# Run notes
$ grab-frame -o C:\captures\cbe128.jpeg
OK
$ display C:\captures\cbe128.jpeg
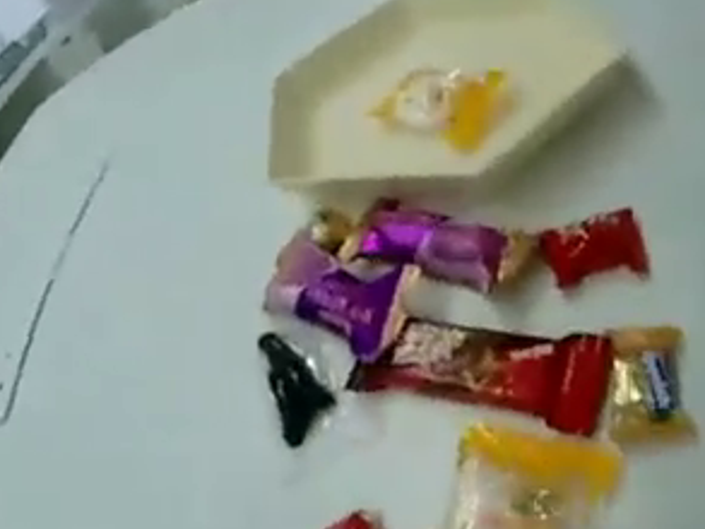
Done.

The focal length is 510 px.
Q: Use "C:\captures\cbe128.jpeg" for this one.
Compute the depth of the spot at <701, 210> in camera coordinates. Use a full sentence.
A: The distance between the camera and the spot at <701, 210> comes out to 180 millimetres.
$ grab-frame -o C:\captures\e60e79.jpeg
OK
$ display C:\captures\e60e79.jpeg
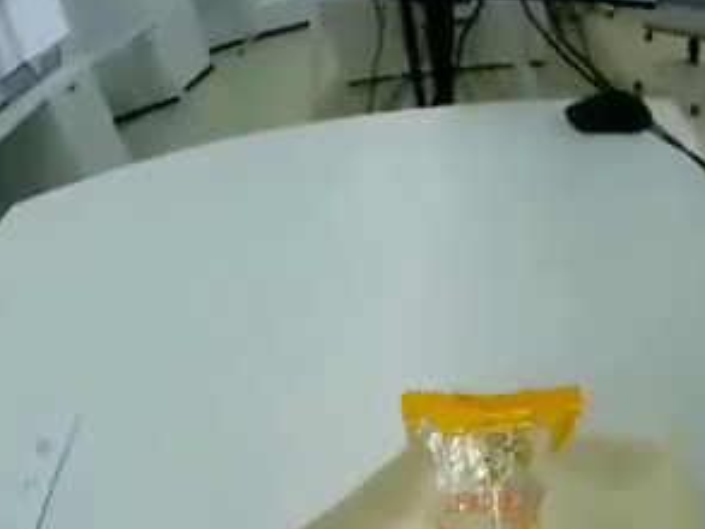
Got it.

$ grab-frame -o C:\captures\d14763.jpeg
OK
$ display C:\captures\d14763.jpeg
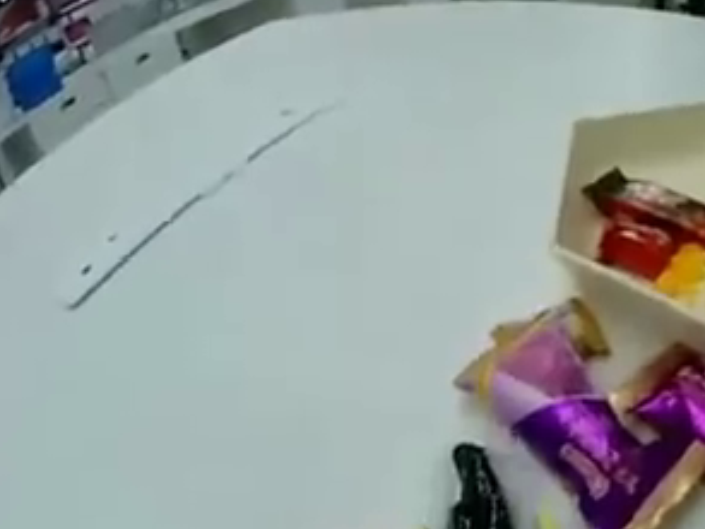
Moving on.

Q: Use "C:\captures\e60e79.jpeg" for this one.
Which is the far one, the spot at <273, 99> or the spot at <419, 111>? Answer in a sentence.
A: Between the spot at <273, 99> and the spot at <419, 111>, the more distant from the lens is the spot at <273, 99>.
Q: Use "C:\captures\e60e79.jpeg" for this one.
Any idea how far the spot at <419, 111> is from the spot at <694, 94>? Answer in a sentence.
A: The distance from the spot at <419, 111> to the spot at <694, 94> is 2087 millimetres.
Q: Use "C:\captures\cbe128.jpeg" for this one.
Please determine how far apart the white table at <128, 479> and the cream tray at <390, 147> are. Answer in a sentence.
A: The vector from the white table at <128, 479> to the cream tray at <390, 147> has a length of 229 millimetres.
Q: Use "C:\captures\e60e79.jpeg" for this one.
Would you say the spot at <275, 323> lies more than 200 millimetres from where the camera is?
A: yes
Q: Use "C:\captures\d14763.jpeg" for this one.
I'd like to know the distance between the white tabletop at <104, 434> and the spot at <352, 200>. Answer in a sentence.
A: The segment joining the white tabletop at <104, 434> and the spot at <352, 200> has a length of 189 millimetres.
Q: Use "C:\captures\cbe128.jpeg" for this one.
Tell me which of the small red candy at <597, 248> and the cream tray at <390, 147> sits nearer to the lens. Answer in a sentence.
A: In the depth comparison of the small red candy at <597, 248> and the cream tray at <390, 147>, the closer one is the small red candy.
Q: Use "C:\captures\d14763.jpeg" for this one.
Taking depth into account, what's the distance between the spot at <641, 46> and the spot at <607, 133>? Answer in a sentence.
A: A string stretched from the spot at <641, 46> to the spot at <607, 133> would measure 295 millimetres.
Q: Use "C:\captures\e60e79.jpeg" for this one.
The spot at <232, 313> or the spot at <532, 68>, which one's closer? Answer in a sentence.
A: Between the spot at <532, 68> and the spot at <232, 313>, the one that comes first in depth is the spot at <232, 313>.
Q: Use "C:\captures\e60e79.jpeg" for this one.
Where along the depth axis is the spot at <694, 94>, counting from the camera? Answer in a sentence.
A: Along the camera's viewing axis, the spot at <694, 94> is 1932 millimetres out.
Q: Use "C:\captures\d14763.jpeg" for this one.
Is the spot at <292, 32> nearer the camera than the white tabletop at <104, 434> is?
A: no
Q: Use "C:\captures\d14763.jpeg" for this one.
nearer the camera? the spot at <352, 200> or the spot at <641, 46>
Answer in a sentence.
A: Of the spot at <352, 200> and the spot at <641, 46>, the lower depth value goes to the spot at <352, 200>.
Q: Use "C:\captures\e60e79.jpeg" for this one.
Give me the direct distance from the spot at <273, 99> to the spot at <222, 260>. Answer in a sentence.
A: The direct distance between the spot at <273, 99> and the spot at <222, 260> works out to 2813 millimetres.
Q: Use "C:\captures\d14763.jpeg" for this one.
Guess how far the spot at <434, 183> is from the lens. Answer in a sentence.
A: Relative to the camera, the spot at <434, 183> sits at a depth of 296 millimetres.
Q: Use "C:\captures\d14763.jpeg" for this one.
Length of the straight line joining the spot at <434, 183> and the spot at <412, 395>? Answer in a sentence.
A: Measured point to point, the spot at <434, 183> and the spot at <412, 395> are 152 millimetres apart.
